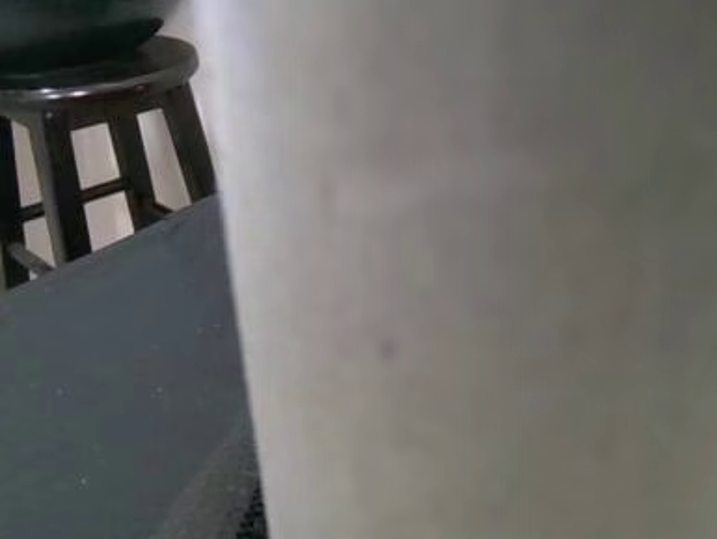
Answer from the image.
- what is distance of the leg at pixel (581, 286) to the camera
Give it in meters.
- 0.047m
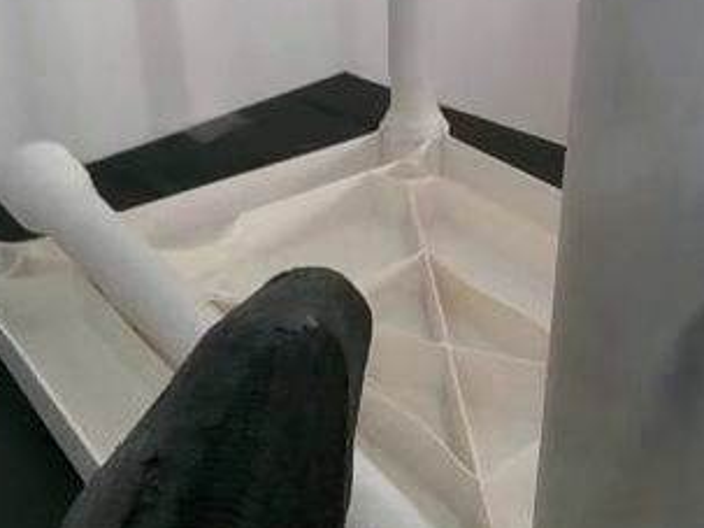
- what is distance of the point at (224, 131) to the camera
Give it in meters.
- 0.866m
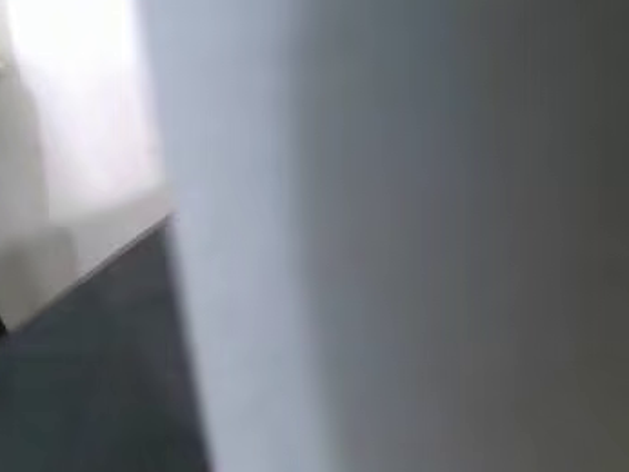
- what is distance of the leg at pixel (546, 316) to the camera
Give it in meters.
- 0.052m
